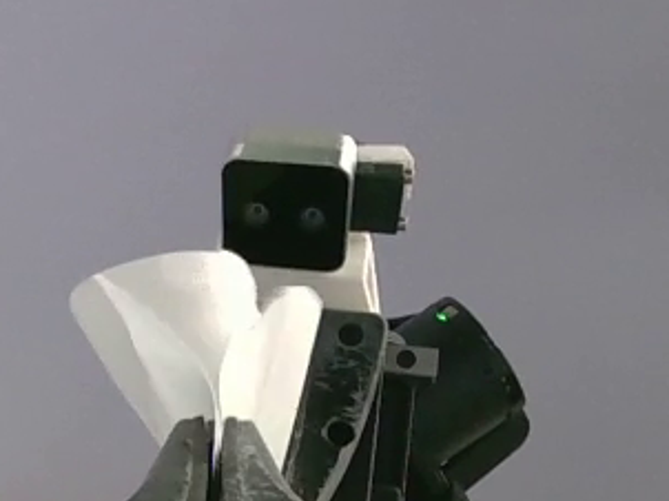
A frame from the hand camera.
**Give a pixel on the coffee filter, and its distance along the optical axis in cm.**
176,320, 16 centimetres

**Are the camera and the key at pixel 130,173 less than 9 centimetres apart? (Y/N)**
I don't see any key in this image.

**As seen in the photo, which lies farther from the camera: the surface at 645,147 or the surface at 171,320?**
The surface at 645,147

